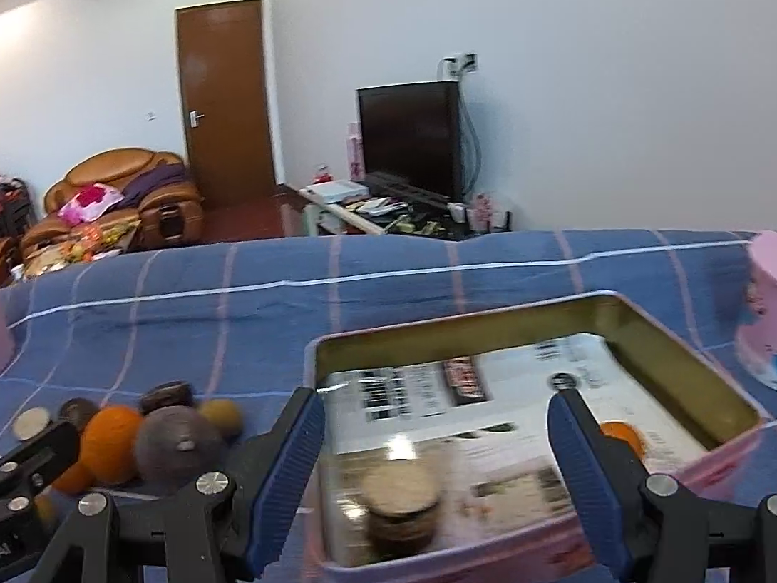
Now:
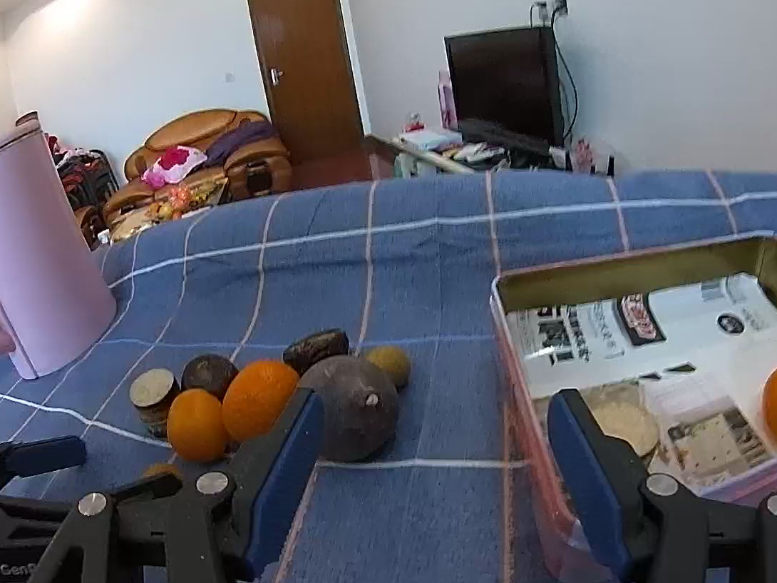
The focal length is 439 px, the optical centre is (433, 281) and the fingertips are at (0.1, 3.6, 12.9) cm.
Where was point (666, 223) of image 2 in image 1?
[505, 285]
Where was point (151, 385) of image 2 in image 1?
[30, 422]
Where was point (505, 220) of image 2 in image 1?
[346, 283]
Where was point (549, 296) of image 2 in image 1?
[372, 357]
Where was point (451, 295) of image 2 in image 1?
[293, 353]
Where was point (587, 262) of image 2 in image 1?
[411, 325]
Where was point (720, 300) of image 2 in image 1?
[556, 359]
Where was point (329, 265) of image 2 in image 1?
[190, 321]
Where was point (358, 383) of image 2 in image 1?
[182, 431]
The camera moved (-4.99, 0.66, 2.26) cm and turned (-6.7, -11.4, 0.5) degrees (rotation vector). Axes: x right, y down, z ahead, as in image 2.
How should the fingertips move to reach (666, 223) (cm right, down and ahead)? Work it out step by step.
Same point in image 1: (505, 285)
Lens distortion: too large to triangulate
Estimated depth ~ 27.1 cm
Right of the camera ~ 16.1 cm
Down from the camera ~ -4.0 cm
From the fingertips = (right, down, depth) - fingertips = (16.1, -4.0, 27.1) - (0.1, 3.6, 12.9) = (16.0, -7.6, 14.2) cm
Would the fingertips close on that exact spot? no
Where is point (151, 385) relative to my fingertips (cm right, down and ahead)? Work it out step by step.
Same point in image 1: (30, 422)
Lens distortion: too large to triangulate
Estimated depth ~ 21.4 cm
Right of the camera ~ -16.6 cm
Down from the camera ~ 6.1 cm
From the fingertips = (right, down, depth) - fingertips = (-16.6, 6.1, 21.4) - (0.1, 3.6, 12.9) = (-16.7, 2.5, 8.5) cm
Would the fingertips close on that exact spot? no
